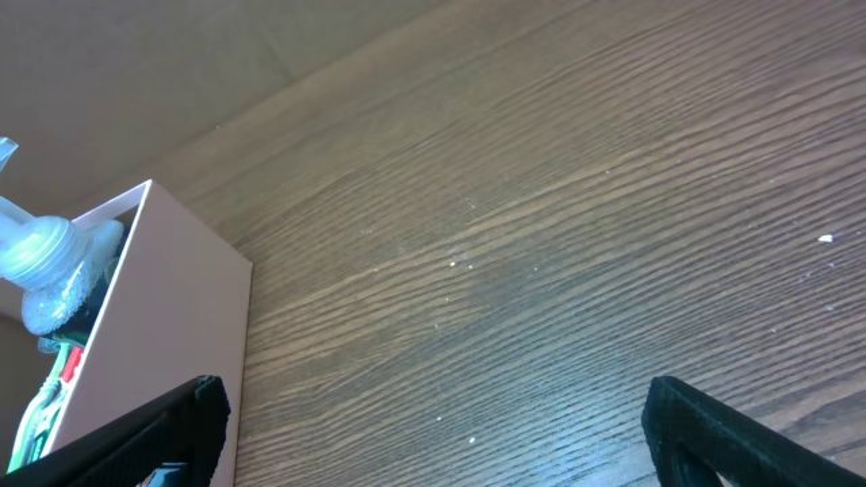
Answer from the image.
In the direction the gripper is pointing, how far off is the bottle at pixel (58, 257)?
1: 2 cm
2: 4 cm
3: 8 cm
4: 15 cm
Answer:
4: 15 cm
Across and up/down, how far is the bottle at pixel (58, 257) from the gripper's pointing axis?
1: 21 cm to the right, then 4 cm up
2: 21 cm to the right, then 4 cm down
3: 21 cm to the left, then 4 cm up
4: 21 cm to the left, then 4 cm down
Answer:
4: 21 cm to the left, then 4 cm down
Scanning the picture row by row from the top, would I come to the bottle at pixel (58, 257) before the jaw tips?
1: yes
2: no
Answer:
1: yes
